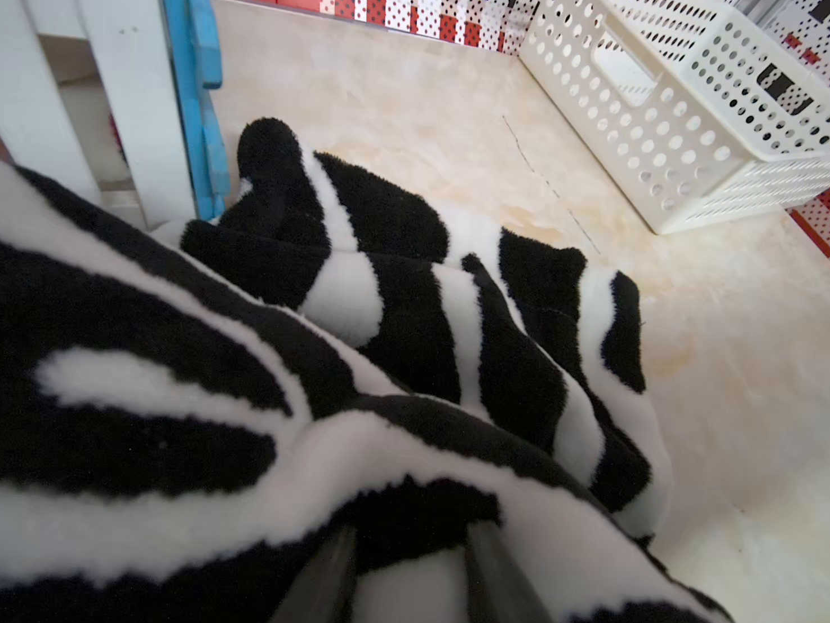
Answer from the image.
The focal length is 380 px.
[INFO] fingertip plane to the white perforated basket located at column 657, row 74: 269 millimeters
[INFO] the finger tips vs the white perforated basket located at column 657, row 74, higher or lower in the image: Lower
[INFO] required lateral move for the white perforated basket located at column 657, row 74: Right
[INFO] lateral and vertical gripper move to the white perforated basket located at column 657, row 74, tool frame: 188 millimeters to the right, then 121 millimeters up
